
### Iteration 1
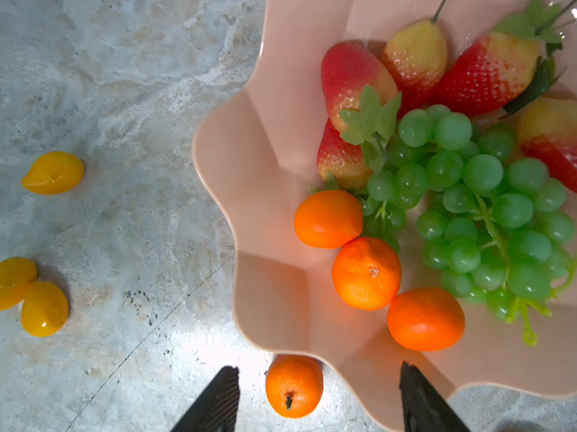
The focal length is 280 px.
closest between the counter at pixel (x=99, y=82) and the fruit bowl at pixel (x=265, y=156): the fruit bowl

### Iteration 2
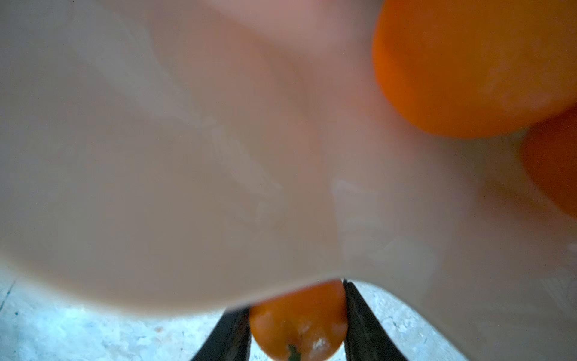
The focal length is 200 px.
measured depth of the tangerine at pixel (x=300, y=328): 7.2 cm

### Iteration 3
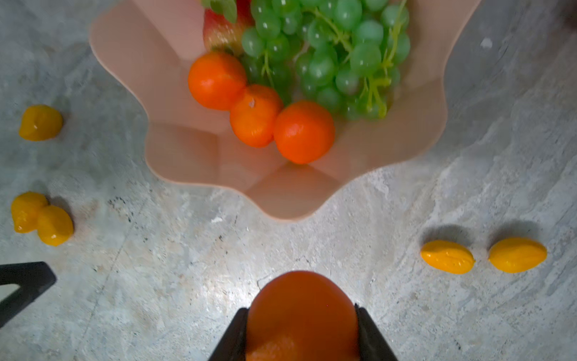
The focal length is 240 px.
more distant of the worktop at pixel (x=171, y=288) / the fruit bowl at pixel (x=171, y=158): the worktop
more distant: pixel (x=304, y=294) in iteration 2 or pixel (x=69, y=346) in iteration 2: pixel (x=69, y=346) in iteration 2
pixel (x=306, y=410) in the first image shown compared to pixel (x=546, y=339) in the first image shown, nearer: pixel (x=546, y=339) in the first image shown
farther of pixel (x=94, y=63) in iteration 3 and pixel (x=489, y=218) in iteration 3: pixel (x=94, y=63) in iteration 3
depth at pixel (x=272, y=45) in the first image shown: 16.0 cm
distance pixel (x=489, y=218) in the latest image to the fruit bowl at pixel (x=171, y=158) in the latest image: 25.3 cm
